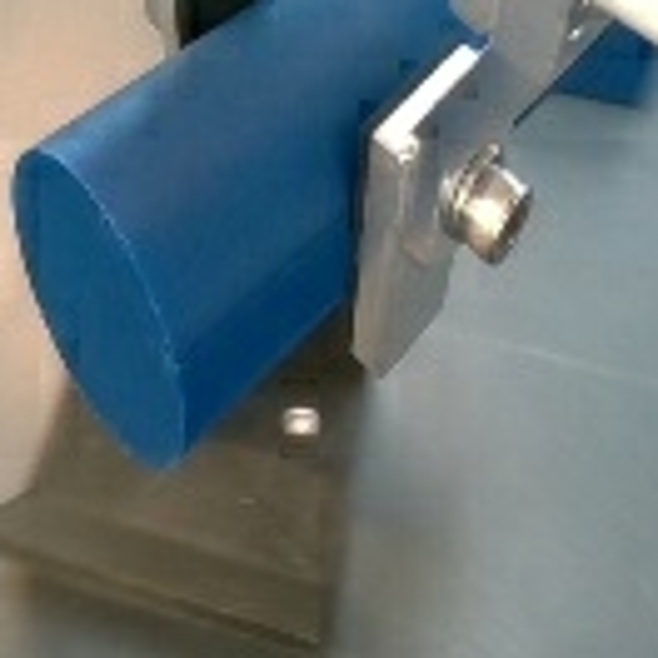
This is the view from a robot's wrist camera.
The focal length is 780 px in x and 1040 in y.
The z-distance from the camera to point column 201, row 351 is 10.3 centimetres.
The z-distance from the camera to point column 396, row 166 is 10.4 centimetres.
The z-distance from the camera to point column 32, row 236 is 11.4 centimetres.
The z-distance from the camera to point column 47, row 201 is 10.7 centimetres.
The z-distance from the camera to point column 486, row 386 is 32.1 centimetres.
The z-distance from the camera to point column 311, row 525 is 28.2 centimetres.
